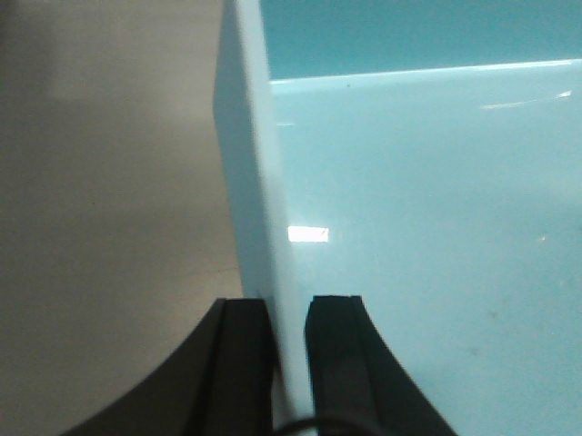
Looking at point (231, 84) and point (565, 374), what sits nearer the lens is point (231, 84).
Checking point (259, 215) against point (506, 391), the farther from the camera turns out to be point (506, 391).
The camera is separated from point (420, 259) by 8 inches.
